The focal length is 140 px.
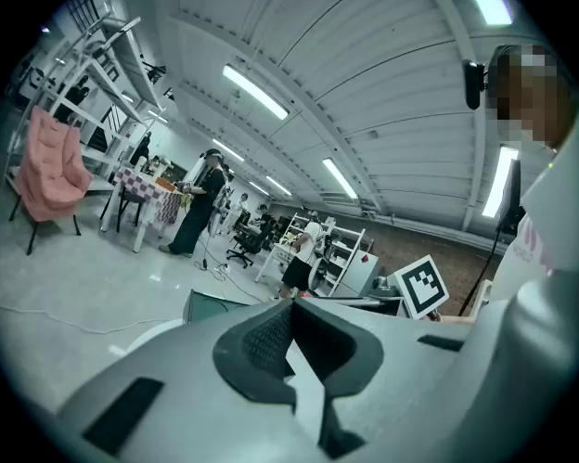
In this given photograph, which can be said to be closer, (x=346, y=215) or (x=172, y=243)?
(x=172, y=243)

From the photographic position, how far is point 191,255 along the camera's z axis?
6.099ft

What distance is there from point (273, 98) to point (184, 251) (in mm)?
2553

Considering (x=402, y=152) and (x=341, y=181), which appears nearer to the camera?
(x=402, y=152)

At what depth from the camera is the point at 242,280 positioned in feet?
7.32

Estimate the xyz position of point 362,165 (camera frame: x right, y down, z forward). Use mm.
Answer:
(1453, -1313, 2446)

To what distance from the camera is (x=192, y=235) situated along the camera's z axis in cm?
167.5

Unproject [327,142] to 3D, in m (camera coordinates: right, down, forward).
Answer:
(0.735, -1.749, 2.411)

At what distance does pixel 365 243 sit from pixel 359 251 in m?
0.68

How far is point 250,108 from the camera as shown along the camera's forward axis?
2.37 metres

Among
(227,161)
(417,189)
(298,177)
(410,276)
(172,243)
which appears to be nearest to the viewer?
(410,276)

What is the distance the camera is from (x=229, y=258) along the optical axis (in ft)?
9.01

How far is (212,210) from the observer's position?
173.8cm

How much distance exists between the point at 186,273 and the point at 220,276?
1.700 feet

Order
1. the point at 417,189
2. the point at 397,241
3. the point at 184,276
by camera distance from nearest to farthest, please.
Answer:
the point at 184,276 < the point at 417,189 < the point at 397,241

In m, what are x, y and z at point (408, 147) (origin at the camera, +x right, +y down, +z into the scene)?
(1.740, -1.213, 1.474)

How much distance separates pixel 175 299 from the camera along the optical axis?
40.96 inches

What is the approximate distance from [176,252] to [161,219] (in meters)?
0.51

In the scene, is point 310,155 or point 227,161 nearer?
point 310,155

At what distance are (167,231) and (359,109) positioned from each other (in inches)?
144.39

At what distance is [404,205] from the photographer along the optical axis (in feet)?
8.95

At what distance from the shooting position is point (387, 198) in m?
2.90

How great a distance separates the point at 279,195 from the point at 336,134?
348.0 centimetres
